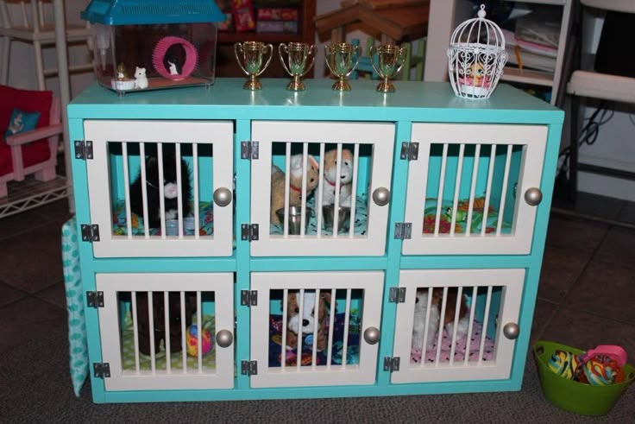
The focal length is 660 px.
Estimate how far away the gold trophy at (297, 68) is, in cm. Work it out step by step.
Edge pixels: (296, 42), (296, 91)
True size: about 10.1 cm
Size in pixels = 91 - 42 = 49 px
Depth = focal length * true size / size in pixels = 660 * 10.1 / 49 = 136.0 cm
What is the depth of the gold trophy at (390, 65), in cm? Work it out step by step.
Edge pixels: (388, 44), (388, 93)
True size: about 10.1 cm
Size in pixels = 93 - 44 = 49 px
Depth = focal length * true size / size in pixels = 660 * 10.1 / 49 = 136.0 cm
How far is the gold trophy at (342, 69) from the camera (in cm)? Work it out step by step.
Edge pixels: (343, 42), (343, 91)
True size: about 10.2 cm
Size in pixels = 91 - 42 = 49 px
Depth = focal length * true size / size in pixels = 660 * 10.2 / 49 = 137.4 cm
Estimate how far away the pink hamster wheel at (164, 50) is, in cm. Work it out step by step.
Edge pixels: (151, 57), (198, 57)
True size: about 9.5 cm
Size in pixels = 198 - 151 = 47 px
Depth = focal length * true size / size in pixels = 660 * 9.5 / 47 = 133.4 cm
